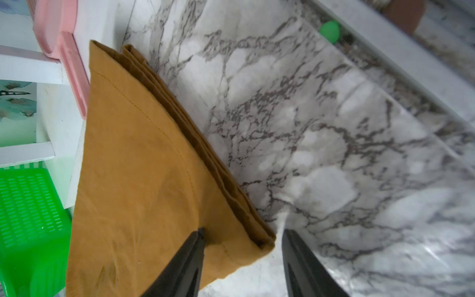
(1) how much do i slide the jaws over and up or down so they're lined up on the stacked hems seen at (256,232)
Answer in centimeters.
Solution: right: 0.5 and up: 0.7
